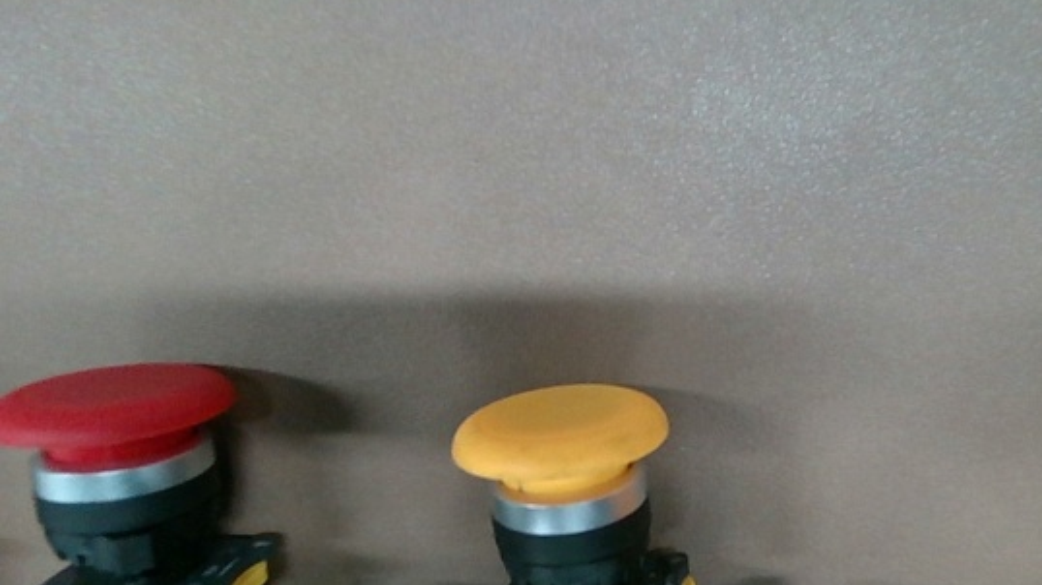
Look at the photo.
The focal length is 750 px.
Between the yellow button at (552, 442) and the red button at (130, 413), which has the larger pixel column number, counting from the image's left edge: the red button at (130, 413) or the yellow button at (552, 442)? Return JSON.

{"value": "the yellow button"}

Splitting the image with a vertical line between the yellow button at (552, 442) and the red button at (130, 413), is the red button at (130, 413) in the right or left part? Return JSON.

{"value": "left"}

